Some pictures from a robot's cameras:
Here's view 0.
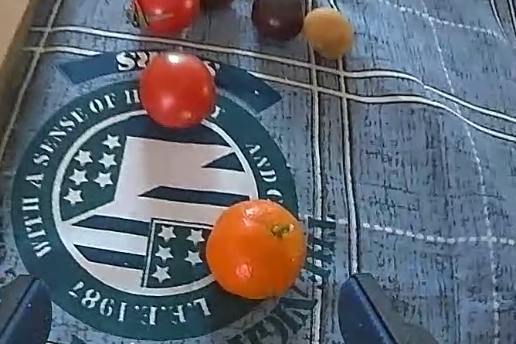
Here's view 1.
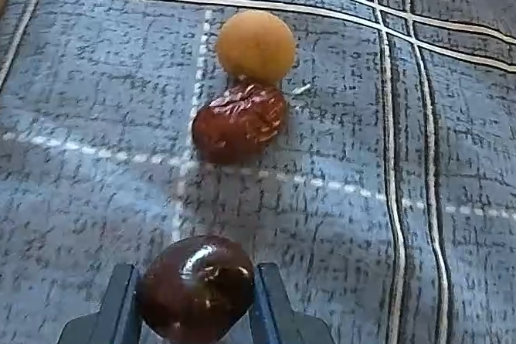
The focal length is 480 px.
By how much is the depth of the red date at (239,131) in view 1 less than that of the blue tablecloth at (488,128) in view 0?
9.2 centimetres
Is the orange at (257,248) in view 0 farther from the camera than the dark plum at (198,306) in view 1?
Yes
